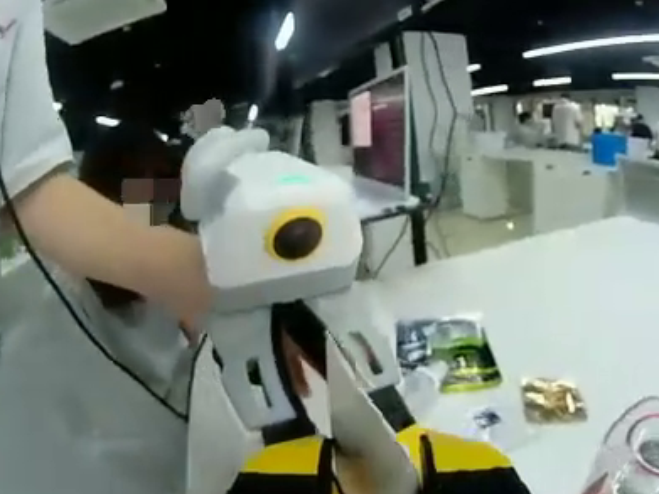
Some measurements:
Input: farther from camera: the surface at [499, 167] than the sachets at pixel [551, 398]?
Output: Yes
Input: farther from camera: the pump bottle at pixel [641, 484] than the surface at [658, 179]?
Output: No
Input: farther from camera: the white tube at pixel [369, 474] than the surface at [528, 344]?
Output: No
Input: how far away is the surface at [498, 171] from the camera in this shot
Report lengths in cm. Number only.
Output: 320.9
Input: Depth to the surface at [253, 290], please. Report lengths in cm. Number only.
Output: 16.0
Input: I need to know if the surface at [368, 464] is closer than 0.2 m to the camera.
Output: Yes
